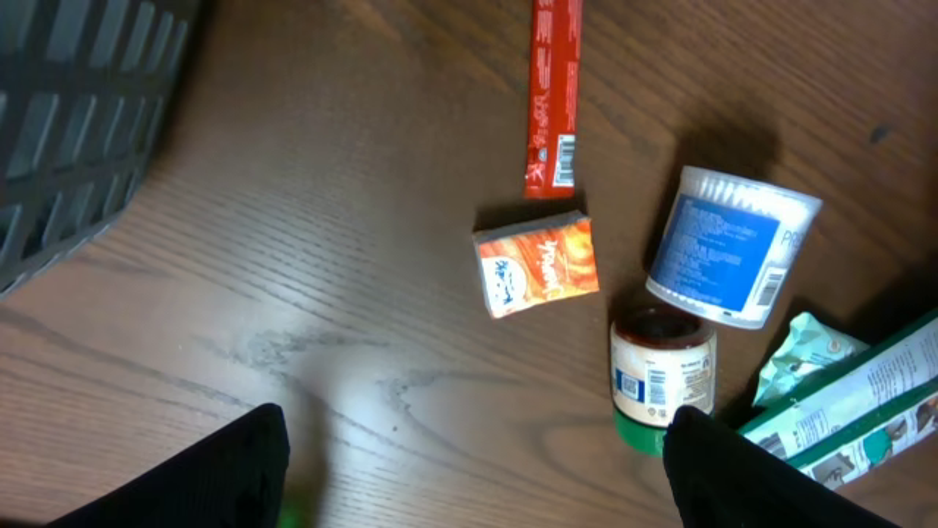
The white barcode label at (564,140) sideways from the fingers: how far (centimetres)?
Estimate: 5.8cm right.
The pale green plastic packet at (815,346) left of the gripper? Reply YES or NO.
NO
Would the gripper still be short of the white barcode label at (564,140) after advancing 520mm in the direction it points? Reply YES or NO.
NO
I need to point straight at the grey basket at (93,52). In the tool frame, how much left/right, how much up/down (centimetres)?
In gripper coordinates, pointing the fingers straight at the grey basket at (93,52) calls for a shift of 12.3cm left and 6.7cm up.
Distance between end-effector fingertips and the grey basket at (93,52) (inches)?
The fingertips are 6.7in from the grey basket at (93,52).
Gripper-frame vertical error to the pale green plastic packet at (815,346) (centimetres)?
In the gripper's frame, the vertical correction needed to align with the pale green plastic packet at (815,346) is 14.4cm down.
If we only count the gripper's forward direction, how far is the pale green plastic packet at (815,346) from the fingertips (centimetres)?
Roughly 22.7cm ahead of the tips.
